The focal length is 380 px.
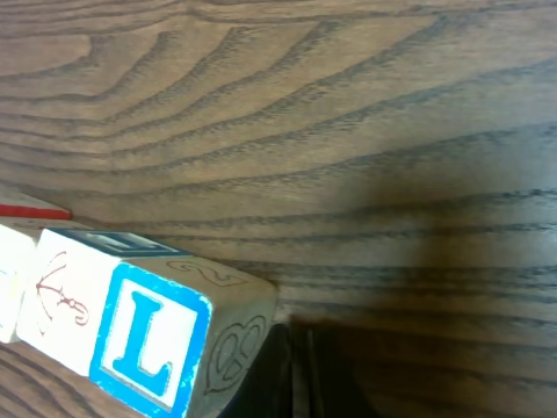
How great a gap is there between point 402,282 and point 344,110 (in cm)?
4.8

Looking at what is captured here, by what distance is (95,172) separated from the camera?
0.144 m

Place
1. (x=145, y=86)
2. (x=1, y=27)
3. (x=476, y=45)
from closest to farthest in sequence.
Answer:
1. (x=476, y=45)
2. (x=145, y=86)
3. (x=1, y=27)

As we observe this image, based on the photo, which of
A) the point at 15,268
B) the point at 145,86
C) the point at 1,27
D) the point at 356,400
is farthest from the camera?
the point at 1,27

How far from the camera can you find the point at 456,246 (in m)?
0.085

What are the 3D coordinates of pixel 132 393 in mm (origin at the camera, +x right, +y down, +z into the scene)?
(-32, 41, 86)

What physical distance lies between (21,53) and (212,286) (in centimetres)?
15.4

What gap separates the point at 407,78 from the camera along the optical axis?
94 mm

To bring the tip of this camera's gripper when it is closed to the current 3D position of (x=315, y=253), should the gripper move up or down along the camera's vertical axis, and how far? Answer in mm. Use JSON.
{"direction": "up", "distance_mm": 22}

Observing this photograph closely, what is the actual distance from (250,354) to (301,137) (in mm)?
60

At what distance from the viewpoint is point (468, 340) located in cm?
8.2

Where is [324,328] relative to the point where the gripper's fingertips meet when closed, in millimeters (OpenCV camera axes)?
(4, -3, 4)

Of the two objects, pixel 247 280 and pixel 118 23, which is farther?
pixel 118 23

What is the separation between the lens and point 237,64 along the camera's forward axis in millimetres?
119

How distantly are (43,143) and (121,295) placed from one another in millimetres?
101

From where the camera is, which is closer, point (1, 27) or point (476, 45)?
point (476, 45)

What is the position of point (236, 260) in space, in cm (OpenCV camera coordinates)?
(-1.2, 1.5, 11.3)

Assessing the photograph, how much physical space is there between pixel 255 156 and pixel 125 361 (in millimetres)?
63

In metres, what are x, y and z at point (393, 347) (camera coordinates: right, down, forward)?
(0.028, 0.034, 0.090)

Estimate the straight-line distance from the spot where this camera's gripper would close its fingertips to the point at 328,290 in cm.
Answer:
1.4

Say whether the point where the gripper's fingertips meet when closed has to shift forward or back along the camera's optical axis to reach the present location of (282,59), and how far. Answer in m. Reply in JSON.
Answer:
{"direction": "forward", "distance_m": 0.017}

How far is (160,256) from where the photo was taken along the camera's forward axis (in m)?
0.106

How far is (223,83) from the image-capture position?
0.121 meters

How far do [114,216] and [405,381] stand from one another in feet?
0.355

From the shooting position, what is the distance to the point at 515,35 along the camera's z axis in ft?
0.273

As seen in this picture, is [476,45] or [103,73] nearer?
[476,45]

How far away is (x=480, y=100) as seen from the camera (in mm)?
86
